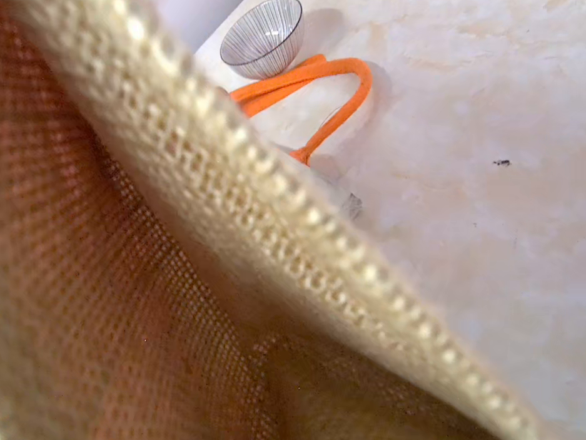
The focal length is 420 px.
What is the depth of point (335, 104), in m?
0.49
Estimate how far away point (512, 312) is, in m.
0.29
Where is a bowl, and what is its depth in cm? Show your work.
Pixel: (251, 42)
Opposite edges: (237, 72), (299, 1)
Size in pixels = √((299 - 237)² + (72 - 1)²) = 94 px
True size ≈ 12.1 cm
Distance from the camera = focal length · true size / size in pixels = 420 · 12.1 / 94 = 54.1 cm
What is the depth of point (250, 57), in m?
0.57
